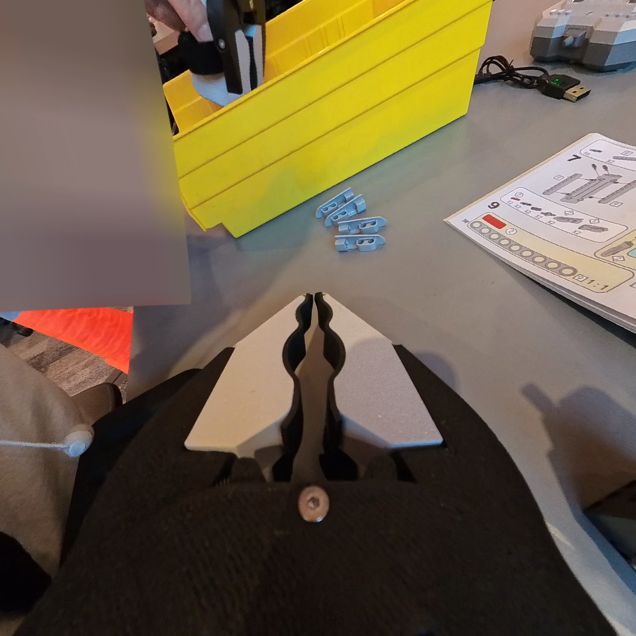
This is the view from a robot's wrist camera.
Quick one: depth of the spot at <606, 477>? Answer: 10.7 centimetres
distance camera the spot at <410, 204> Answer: 22.5 centimetres
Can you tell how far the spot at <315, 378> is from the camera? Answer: 17.0 centimetres
